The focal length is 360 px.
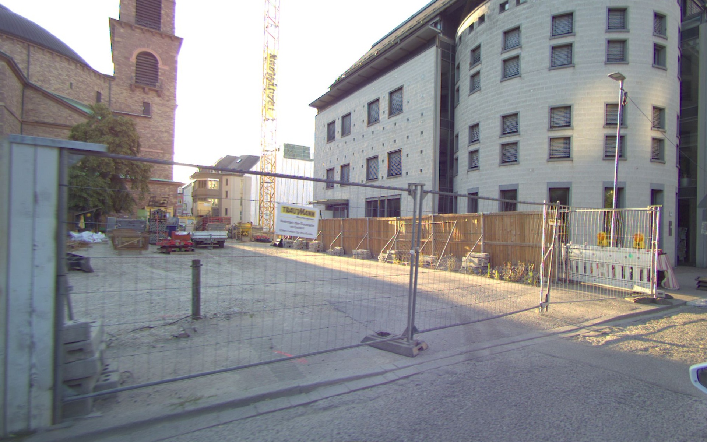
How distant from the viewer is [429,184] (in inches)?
755

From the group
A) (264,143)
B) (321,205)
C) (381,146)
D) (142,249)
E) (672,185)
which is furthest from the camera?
(264,143)

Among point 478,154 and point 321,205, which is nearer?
point 478,154

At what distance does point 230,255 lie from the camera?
14659 millimetres

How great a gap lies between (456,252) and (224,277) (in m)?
8.34

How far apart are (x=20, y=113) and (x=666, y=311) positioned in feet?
181

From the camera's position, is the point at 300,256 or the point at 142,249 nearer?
the point at 300,256

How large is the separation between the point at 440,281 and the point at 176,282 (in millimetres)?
6328

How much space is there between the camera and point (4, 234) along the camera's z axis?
244 centimetres

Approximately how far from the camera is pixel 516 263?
10.6 m

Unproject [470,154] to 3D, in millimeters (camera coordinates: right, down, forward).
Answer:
(5604, -3248, 17749)

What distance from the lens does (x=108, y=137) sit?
3096 cm

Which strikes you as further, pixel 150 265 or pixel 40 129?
pixel 40 129

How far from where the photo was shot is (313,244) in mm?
22526

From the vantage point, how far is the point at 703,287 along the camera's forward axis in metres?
9.84

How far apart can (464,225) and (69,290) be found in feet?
37.2

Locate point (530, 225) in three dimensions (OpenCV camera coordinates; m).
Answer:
(5.28, 0.04, 10.97)

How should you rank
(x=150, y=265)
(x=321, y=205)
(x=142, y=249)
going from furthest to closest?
(x=321, y=205) → (x=142, y=249) → (x=150, y=265)

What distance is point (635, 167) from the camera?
14.3m

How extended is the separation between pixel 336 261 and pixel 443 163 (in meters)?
13.2

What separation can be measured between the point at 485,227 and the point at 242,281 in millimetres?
8094

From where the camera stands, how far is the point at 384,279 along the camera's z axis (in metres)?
9.11

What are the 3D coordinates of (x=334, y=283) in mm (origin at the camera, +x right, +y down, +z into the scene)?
(-488, 1334, 8359)
